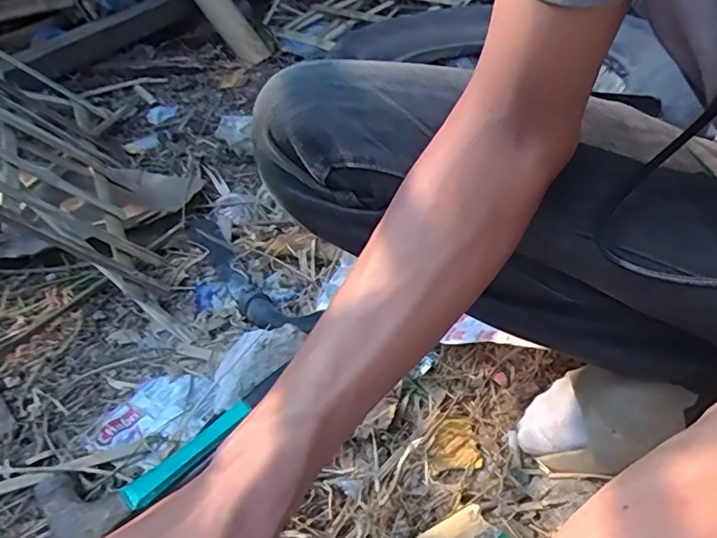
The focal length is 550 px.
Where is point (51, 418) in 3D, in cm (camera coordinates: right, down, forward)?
(-29.3, 14.5, 56.9)

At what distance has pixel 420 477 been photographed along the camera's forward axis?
473 mm

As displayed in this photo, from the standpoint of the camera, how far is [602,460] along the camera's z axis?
434 mm

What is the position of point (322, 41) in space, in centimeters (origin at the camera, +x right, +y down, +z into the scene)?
(-8.4, -57.4, 141.8)

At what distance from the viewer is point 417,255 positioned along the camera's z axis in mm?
287

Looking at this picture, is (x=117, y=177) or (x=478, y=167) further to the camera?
(x=117, y=177)

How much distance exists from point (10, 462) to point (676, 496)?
0.523 meters

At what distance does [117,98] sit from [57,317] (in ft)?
2.182

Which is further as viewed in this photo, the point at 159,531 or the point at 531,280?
the point at 531,280

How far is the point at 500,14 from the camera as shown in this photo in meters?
0.280

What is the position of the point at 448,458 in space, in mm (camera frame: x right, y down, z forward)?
(82, 171, 483)

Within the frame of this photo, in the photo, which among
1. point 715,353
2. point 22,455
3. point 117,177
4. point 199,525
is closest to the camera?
point 199,525

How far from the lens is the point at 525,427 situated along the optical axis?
0.482 meters

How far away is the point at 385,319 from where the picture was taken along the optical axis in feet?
0.931

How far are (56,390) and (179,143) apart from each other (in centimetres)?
57.3

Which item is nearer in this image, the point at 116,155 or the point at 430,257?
the point at 430,257

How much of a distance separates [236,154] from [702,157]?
2.570 ft

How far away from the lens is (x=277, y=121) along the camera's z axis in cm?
35.8

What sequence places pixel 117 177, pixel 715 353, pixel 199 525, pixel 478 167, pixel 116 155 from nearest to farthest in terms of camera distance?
pixel 199 525 < pixel 478 167 < pixel 715 353 < pixel 117 177 < pixel 116 155

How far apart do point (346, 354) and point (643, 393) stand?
30.4cm

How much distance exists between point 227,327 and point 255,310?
4.3cm

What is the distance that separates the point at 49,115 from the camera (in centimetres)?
92.7

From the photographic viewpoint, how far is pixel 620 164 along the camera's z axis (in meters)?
0.342
